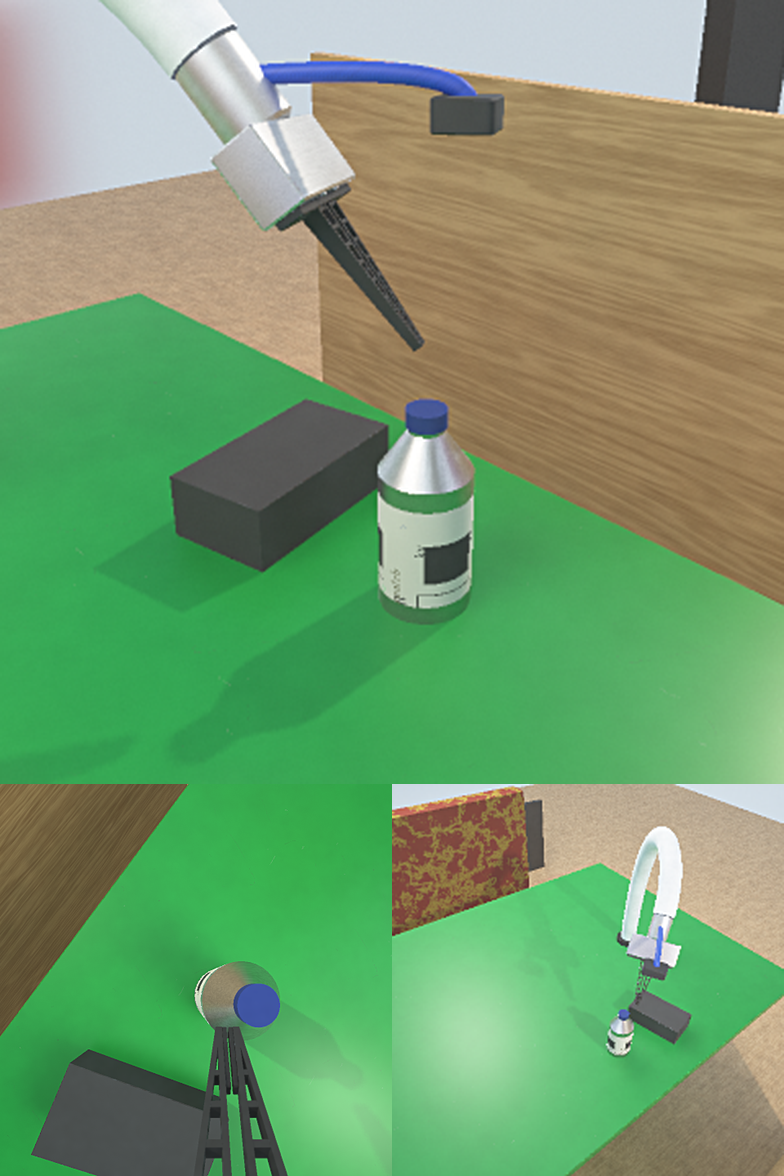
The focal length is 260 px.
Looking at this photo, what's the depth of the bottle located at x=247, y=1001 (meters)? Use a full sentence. The bottle located at x=247, y=1001 sits 0.177 m from the camera.
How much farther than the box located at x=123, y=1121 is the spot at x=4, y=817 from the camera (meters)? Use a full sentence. In this image, the spot at x=4, y=817 is behind the box located at x=123, y=1121 by roughly 0.254 m.
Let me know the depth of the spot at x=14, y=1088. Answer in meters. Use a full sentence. The distance between the lens and the spot at x=14, y=1088 is 0.318 m.
